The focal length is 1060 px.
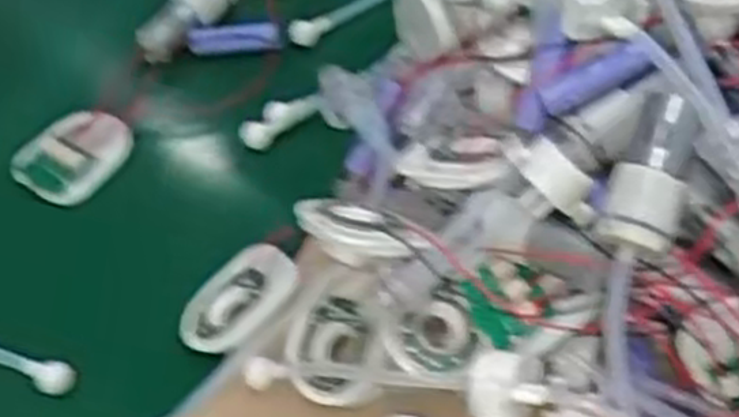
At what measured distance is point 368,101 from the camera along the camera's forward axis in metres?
0.469

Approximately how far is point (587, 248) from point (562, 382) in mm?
69

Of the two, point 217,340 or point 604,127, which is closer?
point 604,127

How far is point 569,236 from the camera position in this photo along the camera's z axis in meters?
0.398

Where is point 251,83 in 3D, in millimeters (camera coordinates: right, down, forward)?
(-69, -74, 633)

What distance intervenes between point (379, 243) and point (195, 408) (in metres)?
0.127

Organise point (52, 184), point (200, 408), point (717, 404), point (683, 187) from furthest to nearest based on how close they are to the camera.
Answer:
1. point (52, 184)
2. point (200, 408)
3. point (717, 404)
4. point (683, 187)

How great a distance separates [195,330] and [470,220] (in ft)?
0.511

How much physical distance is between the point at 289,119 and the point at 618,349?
234 mm

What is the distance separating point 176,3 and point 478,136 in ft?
0.823

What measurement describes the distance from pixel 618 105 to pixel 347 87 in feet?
0.420

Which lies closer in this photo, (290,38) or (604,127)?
(604,127)

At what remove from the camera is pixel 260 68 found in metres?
0.627

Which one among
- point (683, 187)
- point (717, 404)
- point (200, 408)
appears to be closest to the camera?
point (683, 187)

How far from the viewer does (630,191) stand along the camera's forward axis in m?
0.373

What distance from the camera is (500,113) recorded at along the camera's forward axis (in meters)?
0.456

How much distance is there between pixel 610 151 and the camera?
39.8 cm

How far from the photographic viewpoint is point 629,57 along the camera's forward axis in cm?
39.0

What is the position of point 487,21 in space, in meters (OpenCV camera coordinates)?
(0.049, -0.077, 0.432)

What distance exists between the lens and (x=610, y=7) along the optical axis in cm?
37.9

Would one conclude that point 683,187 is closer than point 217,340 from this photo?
Yes

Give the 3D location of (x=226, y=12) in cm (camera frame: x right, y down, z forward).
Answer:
(-8.5, -11.7, 64.2)

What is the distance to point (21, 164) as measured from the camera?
0.596m
